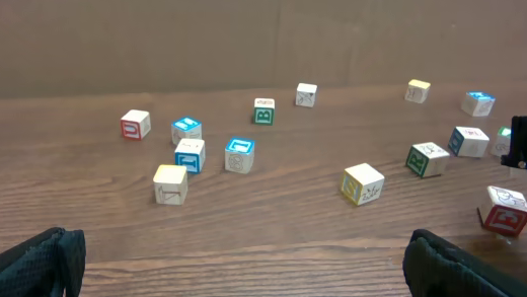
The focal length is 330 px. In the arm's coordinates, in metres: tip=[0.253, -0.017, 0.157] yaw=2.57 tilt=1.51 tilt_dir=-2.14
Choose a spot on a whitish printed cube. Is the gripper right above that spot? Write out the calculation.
Whitish printed cube: at (506, 212)
Spot straight below the gripper: below the picture
Gap right in the picture: about 0.267 m
Gap up in the picture: about 0.168 m
Picture right, in the arm's axes = (cos(yaw), sin(yaw)) = (cos(2.57), sin(2.57)) = (-0.841, 0.541)
Picture up, in the arm's axes = (-sin(yaw), cos(yaw)) = (-0.541, -0.841)
Move = gap right * picture right + gap up * picture up = 0.267 * (-0.841, 0.541) + 0.168 * (-0.541, -0.841) = (-0.315, 0.003) m
Target = tip + move = (0.253, -0.017) + (-0.315, 0.003) = (-0.062, -0.014) m
Length of the move = sqrt((-0.315)^2 + 0.003^2) = 0.315 m
Lined up (within 0.02 m)? 0.315 >= 0.02, so no
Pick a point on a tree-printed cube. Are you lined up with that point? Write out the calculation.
Tree-printed cube: at (265, 103)
Spot straight below the gripper: below the picture
Gap right in the picture: about 0.053 m
Gap up in the picture: about 0.392 m
Picture right, in the arm's axes = (cos(yaw), sin(yaw)) = (cos(2.57), sin(2.57)) = (-0.841, 0.541)
Picture up, in the arm's axes = (-sin(yaw), cos(yaw)) = (-0.541, -0.841)
Move = gap right * picture right + gap up * picture up = 0.053 * (-0.841, 0.541) + 0.392 * (-0.541, -0.841) = (-0.257, -0.301) m
Target = tip + move = (0.253, -0.017) + (-0.257, -0.301) = (-0.004, -0.318) m
Length of the move = sqrt((-0.257)^2 + (-0.301)^2) = 0.396 m
Lined up (within 0.02 m)? 0.396 >= 0.02, so no
